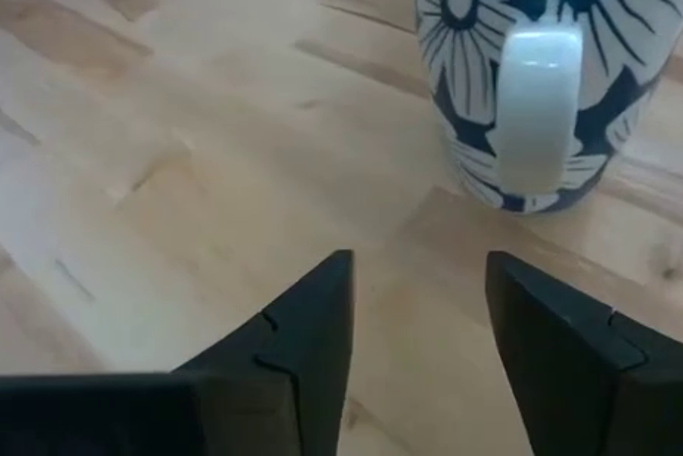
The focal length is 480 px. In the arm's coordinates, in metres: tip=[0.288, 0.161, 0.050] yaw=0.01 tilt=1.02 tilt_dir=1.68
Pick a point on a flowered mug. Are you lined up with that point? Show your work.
Flowered mug: at (555, 3)
Going straight down, the gripper lands at: (450, 356)
Gap right in the image ~ 0.033 m
Gap up in the image ~ 0.047 m
Image right, in the arm's axes = (cos(yaw), sin(yaw)) = (cos(0.01), sin(0.01)) = (1.000, 0.010)
Image up, in the arm's axes = (-sin(yaw), cos(yaw)) = (-0.010, 1.000)
Move = gap right * image right + gap up * image up = 0.033 * (1.000, 0.010) + 0.047 * (-0.010, 1.000) = (0.033, 0.047) m
Target = tip + move = (0.288, 0.161) + (0.033, 0.047) = (0.321, 0.208) m
Length of the move = sqrt(0.033**2 + 0.047**2) = 0.057 m
Lined up (within 0.02 m)? 0.057 >= 0.02, so no
